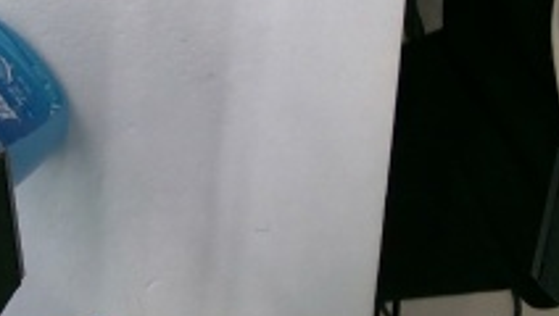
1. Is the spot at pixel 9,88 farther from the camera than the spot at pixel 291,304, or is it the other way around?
the spot at pixel 291,304
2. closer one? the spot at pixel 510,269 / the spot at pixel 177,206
the spot at pixel 177,206
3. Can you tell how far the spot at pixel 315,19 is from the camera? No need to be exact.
270 mm
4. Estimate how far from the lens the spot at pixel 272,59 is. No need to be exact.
272 mm
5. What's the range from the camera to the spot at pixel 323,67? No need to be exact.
276 mm
